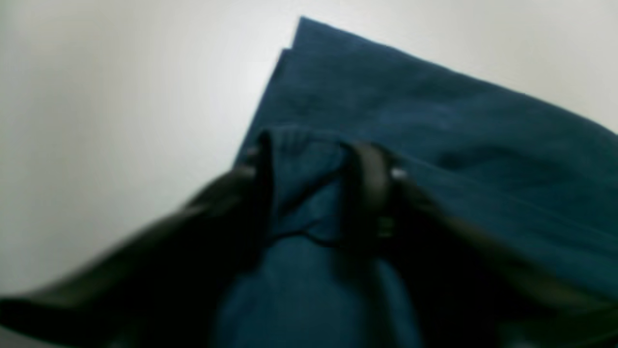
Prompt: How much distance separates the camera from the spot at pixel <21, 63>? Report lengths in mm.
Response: Approx. 123 mm

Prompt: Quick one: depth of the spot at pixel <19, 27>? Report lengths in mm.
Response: Approx. 126 mm

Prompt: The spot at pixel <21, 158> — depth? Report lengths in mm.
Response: Approx. 115 mm

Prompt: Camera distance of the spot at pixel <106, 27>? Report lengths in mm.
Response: Approx. 130 mm

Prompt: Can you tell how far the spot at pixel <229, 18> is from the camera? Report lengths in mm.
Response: Approx. 138 mm

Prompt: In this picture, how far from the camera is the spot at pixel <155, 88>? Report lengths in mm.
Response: Approx. 127 mm

